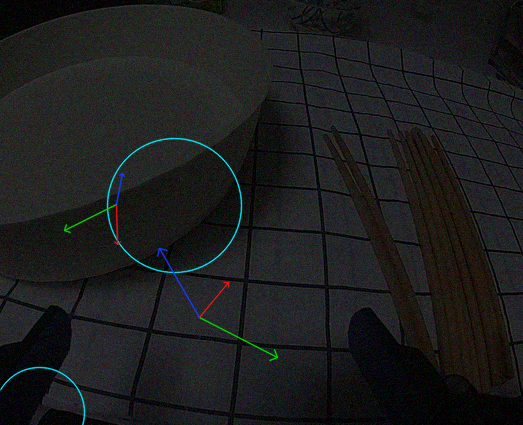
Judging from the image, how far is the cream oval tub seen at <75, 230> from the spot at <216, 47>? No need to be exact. ~22 centimeters
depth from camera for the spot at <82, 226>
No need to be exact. ~13 centimeters
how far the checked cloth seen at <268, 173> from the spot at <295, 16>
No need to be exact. ~31 centimeters
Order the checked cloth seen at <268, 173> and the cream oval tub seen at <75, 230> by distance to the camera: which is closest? the cream oval tub
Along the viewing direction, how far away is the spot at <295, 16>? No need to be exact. ~44 centimeters
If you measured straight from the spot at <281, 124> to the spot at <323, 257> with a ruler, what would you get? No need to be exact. ~14 centimeters
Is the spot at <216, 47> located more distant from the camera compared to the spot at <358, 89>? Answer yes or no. no
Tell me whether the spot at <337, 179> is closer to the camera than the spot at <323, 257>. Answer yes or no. no
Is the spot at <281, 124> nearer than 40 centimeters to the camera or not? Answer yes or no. yes
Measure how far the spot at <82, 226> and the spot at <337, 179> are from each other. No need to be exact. ~19 centimeters
